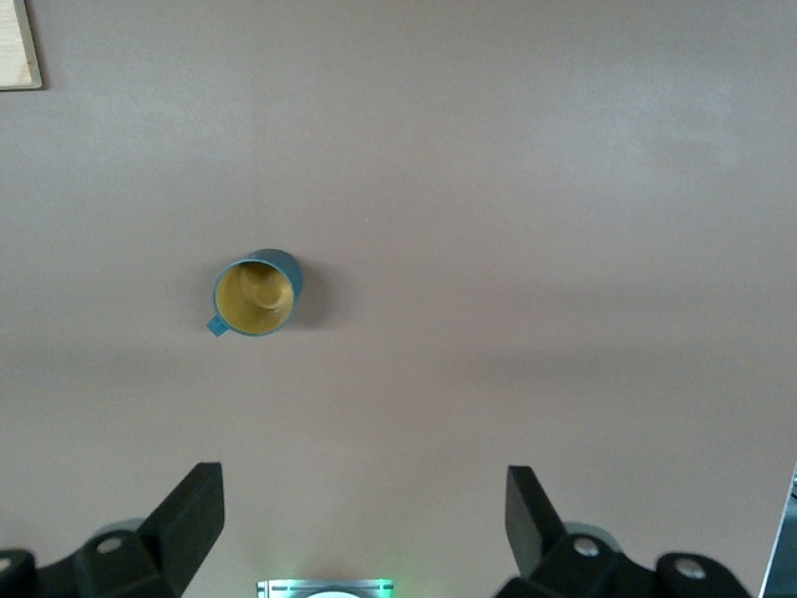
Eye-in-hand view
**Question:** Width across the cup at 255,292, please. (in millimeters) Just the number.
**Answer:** 90

